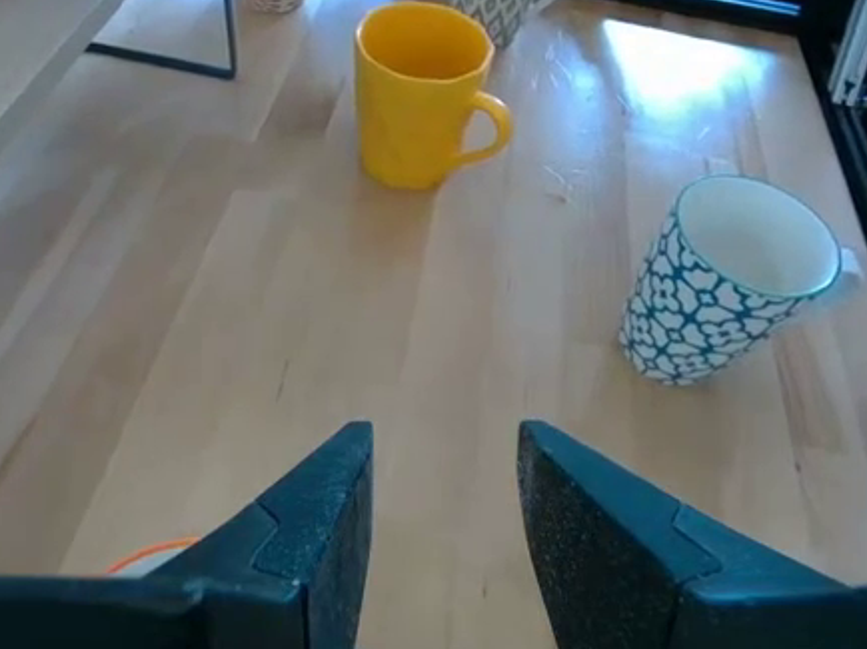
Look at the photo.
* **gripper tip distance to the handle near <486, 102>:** 36.7 cm.
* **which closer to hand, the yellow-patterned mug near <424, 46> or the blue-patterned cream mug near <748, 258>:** The blue-patterned cream mug.
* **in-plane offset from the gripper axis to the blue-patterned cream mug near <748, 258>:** 19.3 cm right and 2.8 cm down.
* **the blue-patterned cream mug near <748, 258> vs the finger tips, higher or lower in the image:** Higher.
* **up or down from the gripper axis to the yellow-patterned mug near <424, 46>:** Up.
